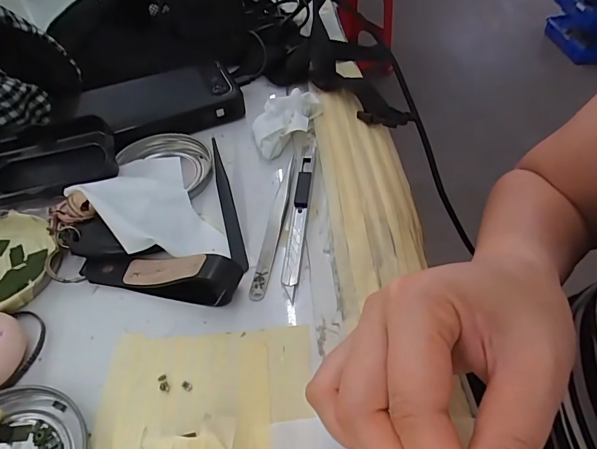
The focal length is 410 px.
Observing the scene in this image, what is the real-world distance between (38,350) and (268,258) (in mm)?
142

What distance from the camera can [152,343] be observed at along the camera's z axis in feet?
0.767

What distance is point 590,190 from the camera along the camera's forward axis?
10.93 inches

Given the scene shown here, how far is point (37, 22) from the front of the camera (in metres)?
0.629

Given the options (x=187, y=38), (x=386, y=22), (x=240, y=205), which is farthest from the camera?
(x=386, y=22)

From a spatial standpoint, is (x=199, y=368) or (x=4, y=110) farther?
(x=4, y=110)

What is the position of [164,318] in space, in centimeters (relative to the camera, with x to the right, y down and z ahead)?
(-8.0, 5.6, 24.4)

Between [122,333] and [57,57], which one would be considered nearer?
[122,333]

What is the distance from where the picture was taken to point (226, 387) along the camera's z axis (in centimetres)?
21.7

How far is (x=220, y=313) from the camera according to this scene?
245mm

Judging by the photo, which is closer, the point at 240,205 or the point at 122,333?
the point at 122,333

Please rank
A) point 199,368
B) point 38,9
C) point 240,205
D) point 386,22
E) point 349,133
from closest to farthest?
point 199,368
point 240,205
point 349,133
point 38,9
point 386,22

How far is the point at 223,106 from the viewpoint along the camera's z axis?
0.355 meters

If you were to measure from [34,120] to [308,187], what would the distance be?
0.799 ft

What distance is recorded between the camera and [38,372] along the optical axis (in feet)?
0.741

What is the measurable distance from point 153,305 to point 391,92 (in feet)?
1.107

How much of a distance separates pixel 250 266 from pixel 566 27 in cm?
226.6

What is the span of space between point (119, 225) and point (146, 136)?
0.109 metres

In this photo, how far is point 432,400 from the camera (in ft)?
0.427

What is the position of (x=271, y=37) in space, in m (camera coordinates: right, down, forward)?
(-0.028, -0.189, 0.414)

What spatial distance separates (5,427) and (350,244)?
0.696 ft

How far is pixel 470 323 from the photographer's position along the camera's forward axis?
0.484ft

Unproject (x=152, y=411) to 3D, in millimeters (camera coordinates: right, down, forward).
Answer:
(-75, 96, 209)
